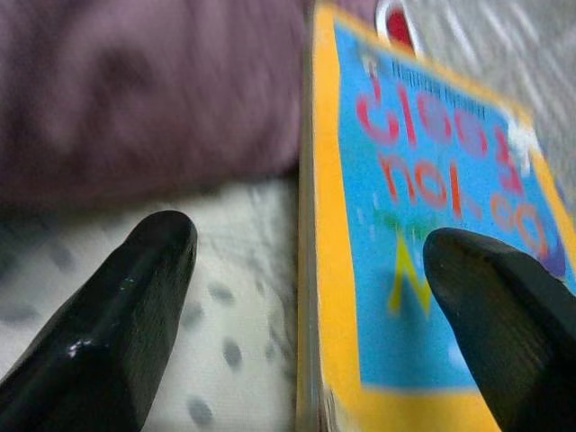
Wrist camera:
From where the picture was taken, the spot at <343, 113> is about 14 cm away.
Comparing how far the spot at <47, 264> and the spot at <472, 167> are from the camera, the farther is the spot at <472, 167>.
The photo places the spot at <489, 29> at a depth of 33 cm.
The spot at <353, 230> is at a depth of 12 cm.
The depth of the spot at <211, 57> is 9 cm.
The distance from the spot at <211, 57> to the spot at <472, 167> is 12 cm.
